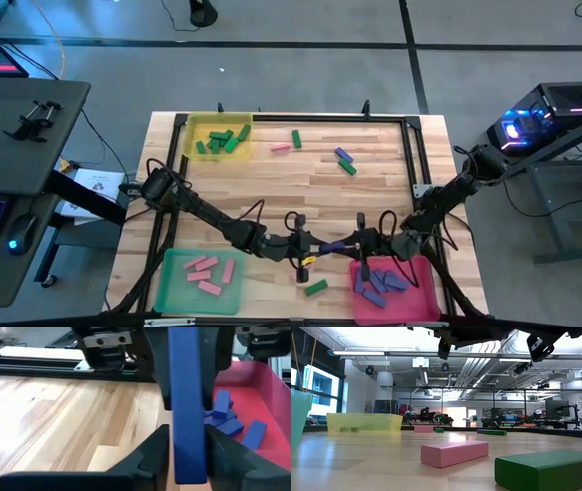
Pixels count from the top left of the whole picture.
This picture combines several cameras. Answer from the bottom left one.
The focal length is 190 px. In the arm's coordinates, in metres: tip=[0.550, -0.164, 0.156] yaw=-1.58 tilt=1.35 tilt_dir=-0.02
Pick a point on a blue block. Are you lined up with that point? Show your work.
Blue block: pixel (187, 404)
Where the gripper would land if it went straight down: (187, 434)
Gap right in the picture ≈ -0.003 m
Gap up in the picture ≈ -0.009 m (measured in the arm's xy plane; from this camera angle, the point appears above the landing spot)
Picture right, in the arm's axes = (cos(yaw), sin(yaw)) = (cos(-1.58), sin(-1.58)) = (-0.009, -1.000)
Picture up, in the arm's axes = (-sin(yaw), cos(yaw)) = (1.000, -0.009)
Move = gap right * picture right + gap up * picture up = -0.003 * (-0.009, -1.000) + (-0.009) * (1.000, -0.009) = (-0.009, 0.003) m
Target = tip + move = (0.550, -0.164) + (-0.009, 0.003) = (0.541, -0.161) m
Length of the move = sqrt((-0.009)^2 + 0.003^2) = 0.009 m
Lined up (within 0.02 m)? 0.009 < 0.02, so yes
